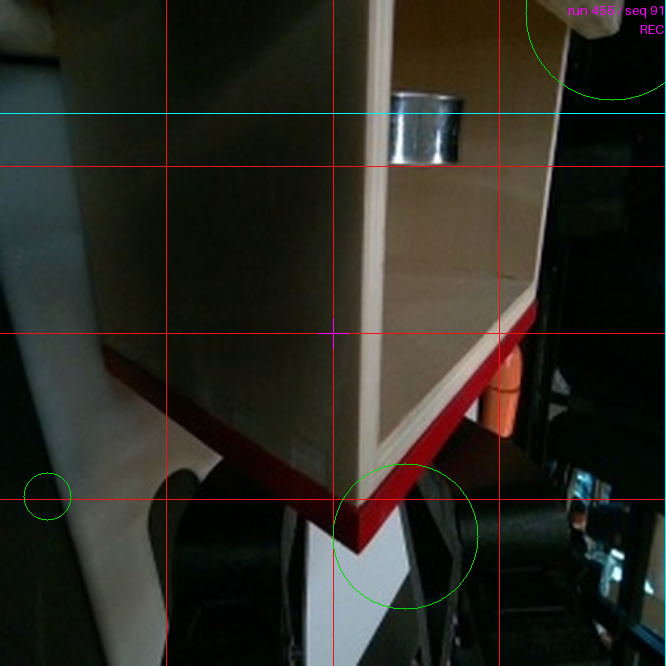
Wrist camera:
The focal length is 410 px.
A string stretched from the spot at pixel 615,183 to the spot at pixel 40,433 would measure 50.3 centimetres.
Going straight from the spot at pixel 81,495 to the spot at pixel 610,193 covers 49.8 centimetres.
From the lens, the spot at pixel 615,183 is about 41.8 centimetres away.
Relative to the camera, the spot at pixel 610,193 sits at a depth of 42.3 centimetres.
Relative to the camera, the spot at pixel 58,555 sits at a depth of 11.5 centimetres.
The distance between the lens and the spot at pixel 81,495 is 11.4 centimetres.
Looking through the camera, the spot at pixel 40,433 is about 10.6 centimetres away.
